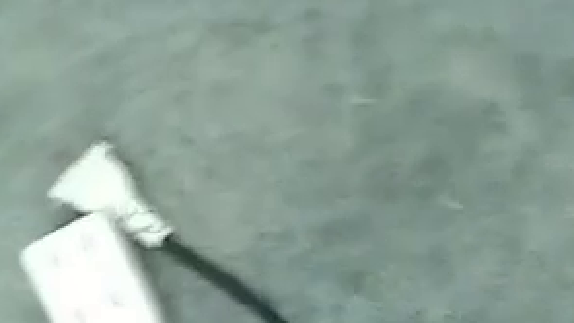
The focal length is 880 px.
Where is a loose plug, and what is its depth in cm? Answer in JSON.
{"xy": [106, 181], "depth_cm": 30.9}
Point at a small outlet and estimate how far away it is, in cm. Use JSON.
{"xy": [98, 300], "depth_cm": 28.1}
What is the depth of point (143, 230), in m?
0.31
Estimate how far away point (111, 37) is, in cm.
32.0
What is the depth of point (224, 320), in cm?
30.0
